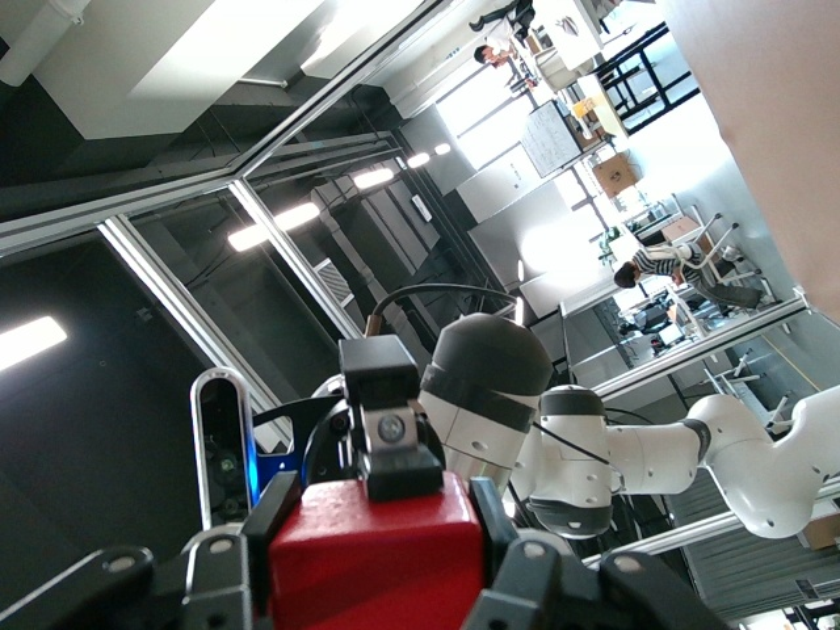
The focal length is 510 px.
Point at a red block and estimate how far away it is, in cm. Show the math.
Location: (357, 563)
Endpoints: (269, 551), (482, 551)
Span in the image = 482 - 269 = 213 px
Real span ~ 5.0 cm
Distance = focal length * real span / span in the image = 510 * 5.0 / 213 = 12.0 cm
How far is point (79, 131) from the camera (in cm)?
233.1
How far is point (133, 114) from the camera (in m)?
2.39
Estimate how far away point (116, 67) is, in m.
2.21
